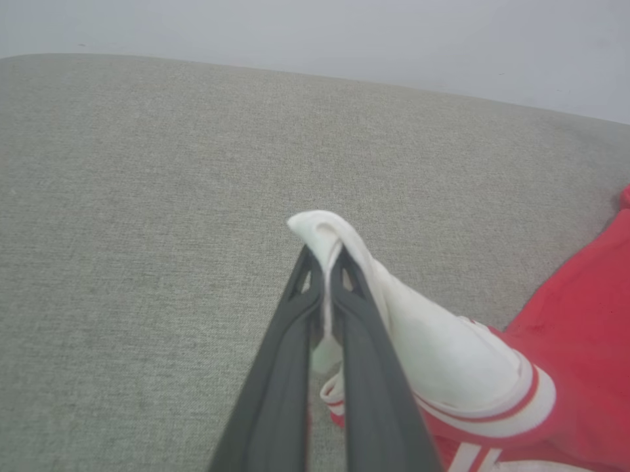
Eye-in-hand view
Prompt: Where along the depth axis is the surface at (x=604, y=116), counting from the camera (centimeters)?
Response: I'd estimate 62.7 centimeters.

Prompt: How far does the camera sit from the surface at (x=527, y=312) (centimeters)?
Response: Estimated at 19.6 centimeters.

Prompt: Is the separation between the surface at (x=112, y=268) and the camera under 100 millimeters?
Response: Nope

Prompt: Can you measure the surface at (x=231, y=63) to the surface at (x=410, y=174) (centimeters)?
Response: My estimate is 45.0 centimeters.

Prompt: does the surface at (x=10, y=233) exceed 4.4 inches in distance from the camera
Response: Yep

